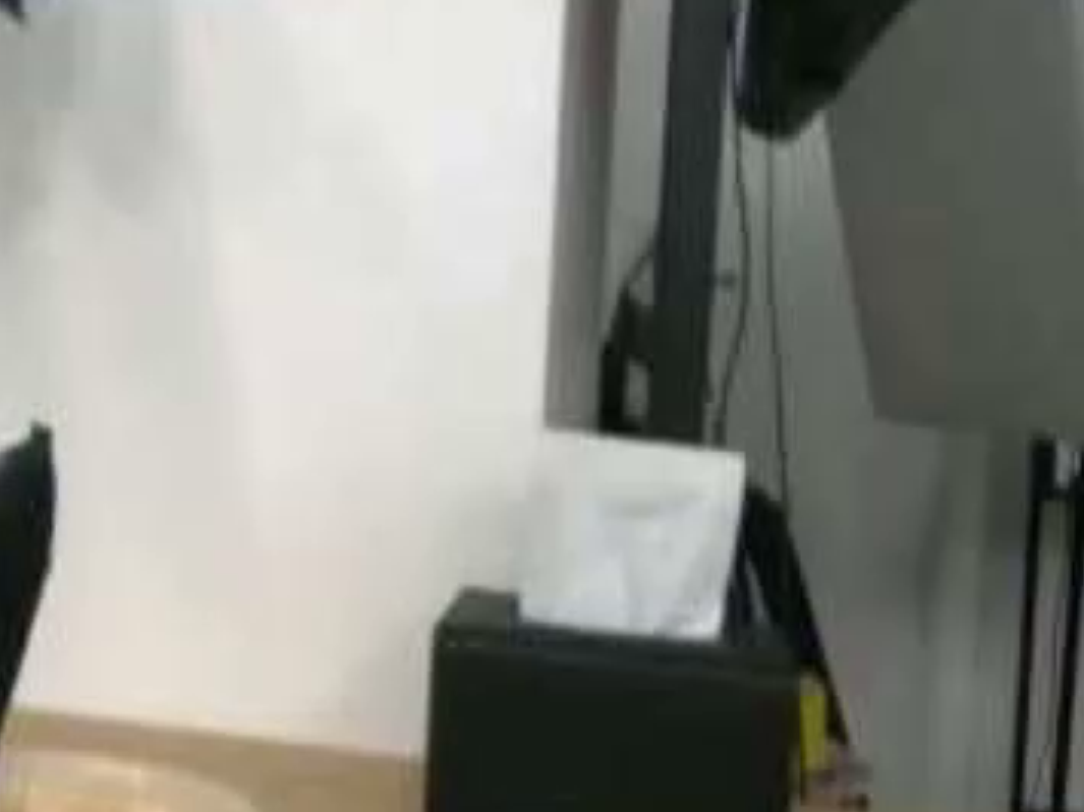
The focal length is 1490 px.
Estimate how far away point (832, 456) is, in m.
3.042
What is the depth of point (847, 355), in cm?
302.2
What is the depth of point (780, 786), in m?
0.787
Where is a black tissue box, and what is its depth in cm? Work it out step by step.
Location: (593, 749)
Edges: (432, 715), (795, 760)
Size in the image = √((795 - 432)² + (760 - 715)²) = 366 px
Actual size ≈ 19.5 cm
Depth = focal length · actual size / size in the image = 1490 · 19.5 / 366 = 79.4 cm
